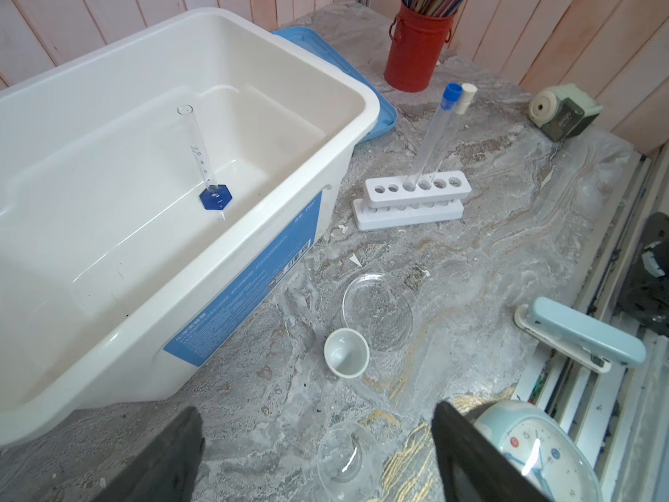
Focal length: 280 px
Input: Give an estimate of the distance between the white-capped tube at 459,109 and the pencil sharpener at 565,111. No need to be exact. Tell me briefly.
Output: 0.35 metres
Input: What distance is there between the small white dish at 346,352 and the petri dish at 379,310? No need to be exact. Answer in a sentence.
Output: The distance is about 0.06 metres.
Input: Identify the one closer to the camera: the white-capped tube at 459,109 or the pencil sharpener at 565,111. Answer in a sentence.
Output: I'd say the white-capped tube.
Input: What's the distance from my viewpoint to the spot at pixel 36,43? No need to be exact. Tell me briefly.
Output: Roughly 0.36 metres from the viewpoint.
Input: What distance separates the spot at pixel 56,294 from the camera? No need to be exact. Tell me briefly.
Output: Close to 0.27 metres.
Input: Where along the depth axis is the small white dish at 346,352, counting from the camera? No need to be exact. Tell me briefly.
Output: Somewhere near 0.31 metres.
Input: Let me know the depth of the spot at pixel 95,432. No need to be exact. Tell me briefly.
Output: Maybe 0.25 metres.
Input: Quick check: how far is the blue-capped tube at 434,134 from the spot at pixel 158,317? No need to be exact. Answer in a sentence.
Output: It comes to 0.31 metres.
